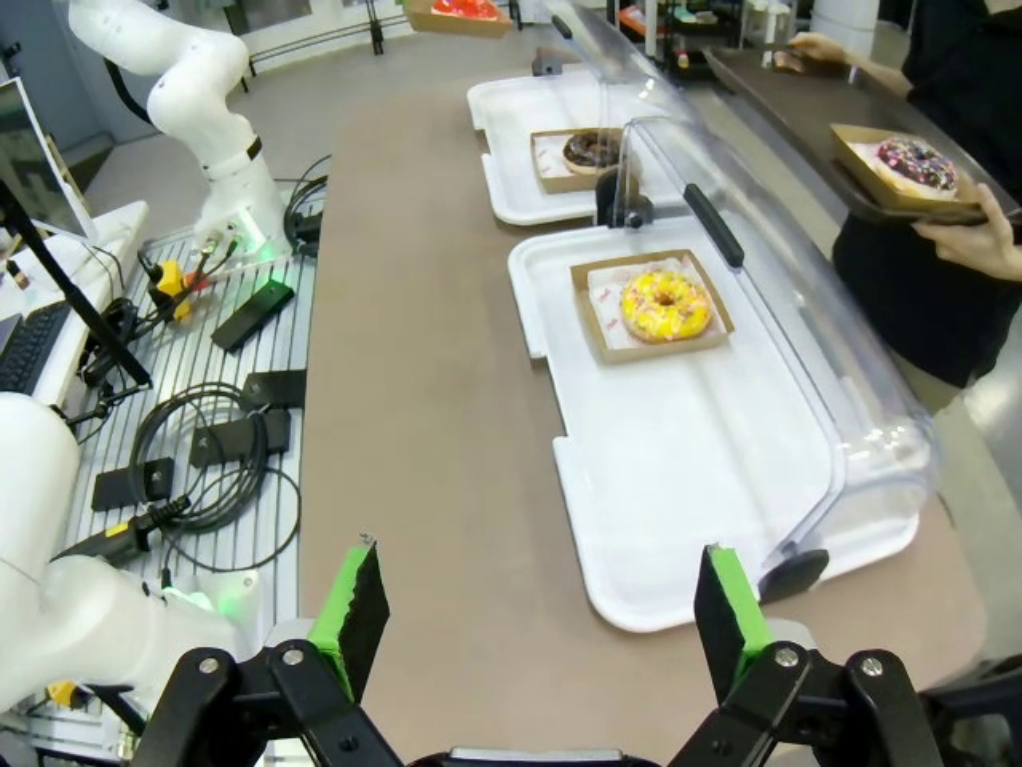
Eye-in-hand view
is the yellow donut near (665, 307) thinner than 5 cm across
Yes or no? no
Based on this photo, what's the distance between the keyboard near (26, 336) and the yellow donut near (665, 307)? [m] 1.134
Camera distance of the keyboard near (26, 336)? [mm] 837
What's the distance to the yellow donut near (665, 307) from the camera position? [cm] 57.5
